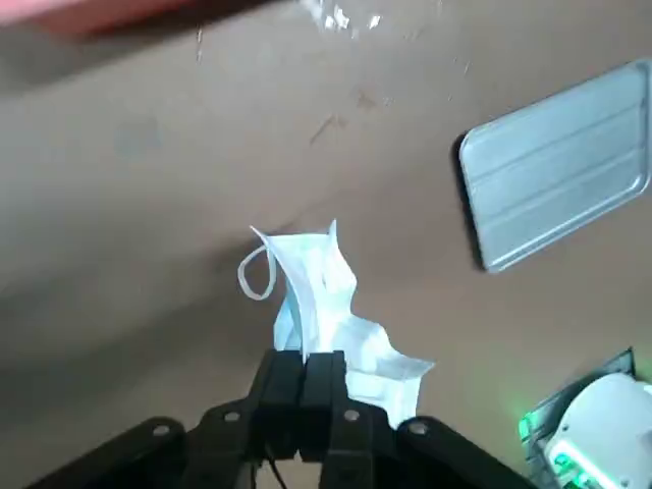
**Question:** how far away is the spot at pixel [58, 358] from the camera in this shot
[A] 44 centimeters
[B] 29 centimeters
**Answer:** B

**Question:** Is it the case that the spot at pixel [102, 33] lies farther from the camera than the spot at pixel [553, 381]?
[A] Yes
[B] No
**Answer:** B

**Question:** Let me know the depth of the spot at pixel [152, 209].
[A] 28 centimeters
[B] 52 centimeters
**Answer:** A

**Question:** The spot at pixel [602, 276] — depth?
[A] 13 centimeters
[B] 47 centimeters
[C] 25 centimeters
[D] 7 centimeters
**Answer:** B

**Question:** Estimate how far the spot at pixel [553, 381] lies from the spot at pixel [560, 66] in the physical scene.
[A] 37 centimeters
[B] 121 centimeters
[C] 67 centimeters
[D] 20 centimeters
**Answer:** A

